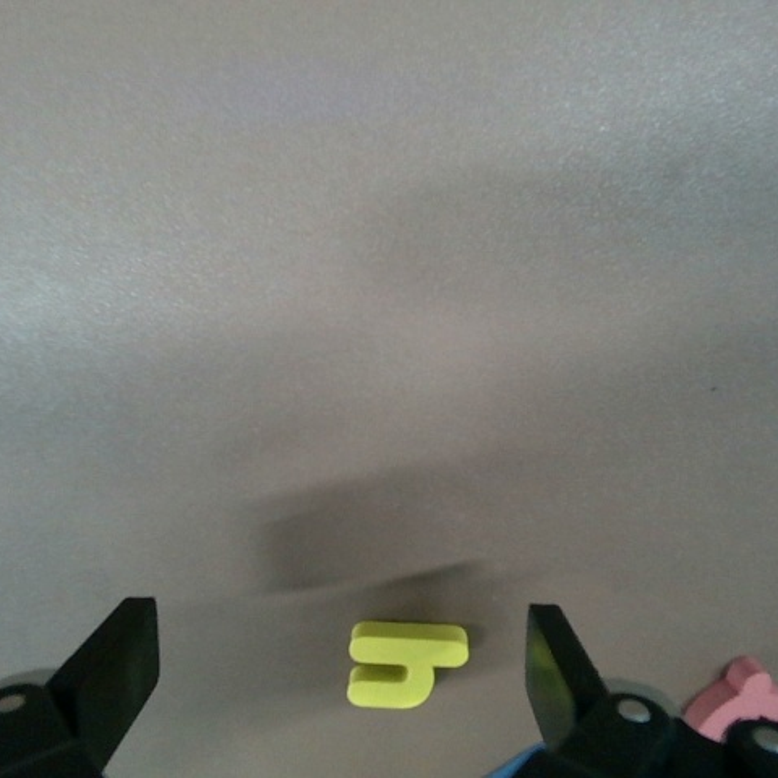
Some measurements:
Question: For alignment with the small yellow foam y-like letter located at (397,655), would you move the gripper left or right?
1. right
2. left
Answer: 1

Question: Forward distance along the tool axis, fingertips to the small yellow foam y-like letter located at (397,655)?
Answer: 1.2 cm

